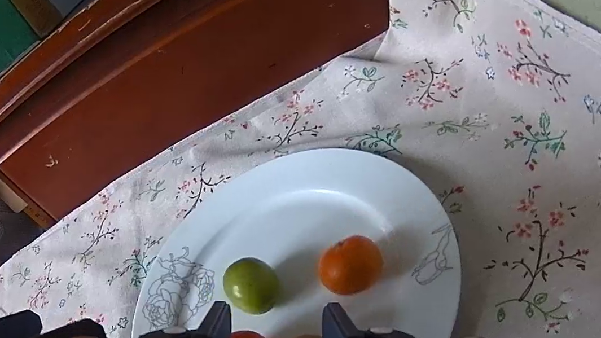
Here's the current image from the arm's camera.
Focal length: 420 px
Suppose the orange at (x=351, y=263) stays put and the green fruit at (x=251, y=286) is blown away from it. Would the green fruit at (x=251, y=286) drift to the right in the photo?
No.
Turning the picture a quarter turn counterclockwise, is the green fruit at (x=251, y=286) then above or below the orange at (x=351, y=263)?
Below.
